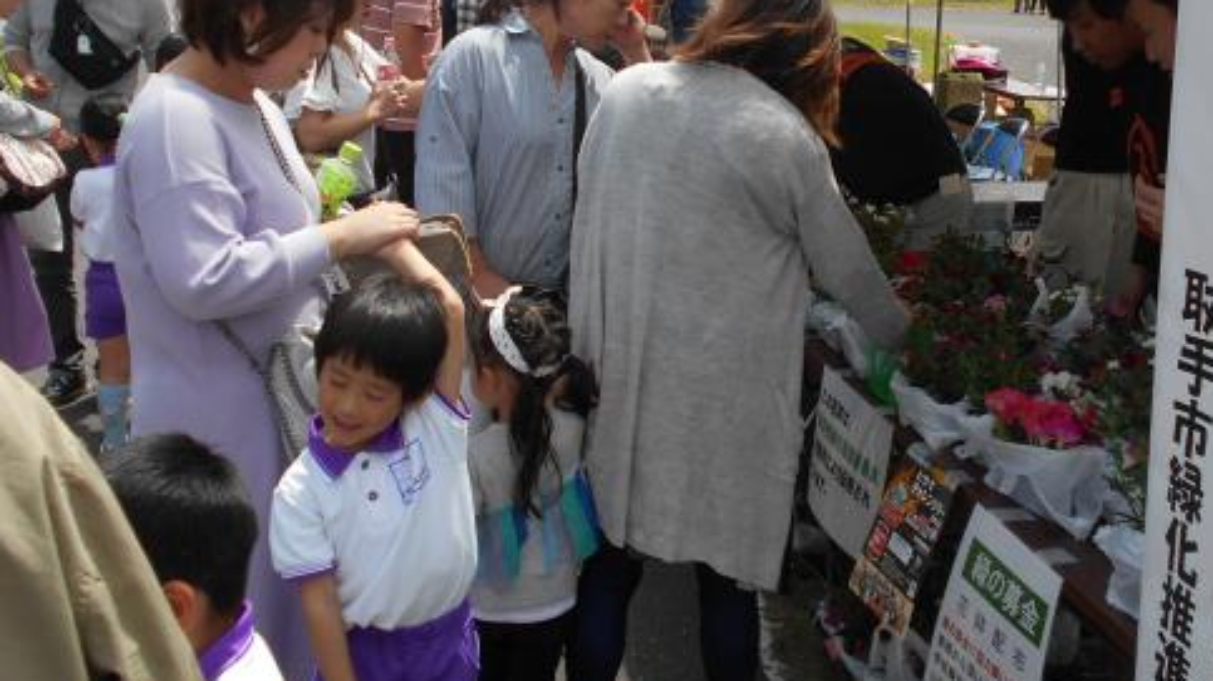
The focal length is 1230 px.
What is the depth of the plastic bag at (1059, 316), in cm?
334.3
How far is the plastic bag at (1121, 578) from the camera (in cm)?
233.0
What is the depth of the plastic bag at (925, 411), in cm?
290.2
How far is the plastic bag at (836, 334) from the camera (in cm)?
366.1
